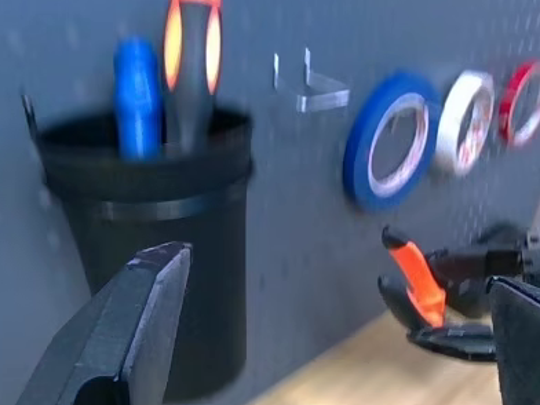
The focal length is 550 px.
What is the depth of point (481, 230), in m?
0.652
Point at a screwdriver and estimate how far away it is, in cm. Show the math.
Position in the image: (193, 32)
Endpoints: (164, 60), (219, 60)
Size in pixels = 219 − 164 = 55 px
Real size ≈ 2.3 cm
Distance = focal length × real size ÷ size in pixels = 550 × 2.3 ÷ 55 = 23.0 cm
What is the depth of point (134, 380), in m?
0.087
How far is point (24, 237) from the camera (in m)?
0.259
